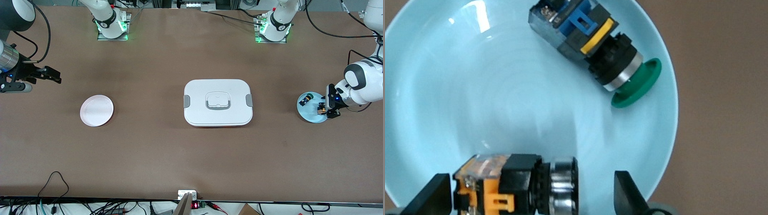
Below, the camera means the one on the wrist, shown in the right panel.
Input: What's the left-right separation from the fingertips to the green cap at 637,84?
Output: Right by 2.3 inches
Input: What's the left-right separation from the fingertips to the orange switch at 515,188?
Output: Left by 0.4 inches
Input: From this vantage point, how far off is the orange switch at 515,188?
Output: 5.8 inches
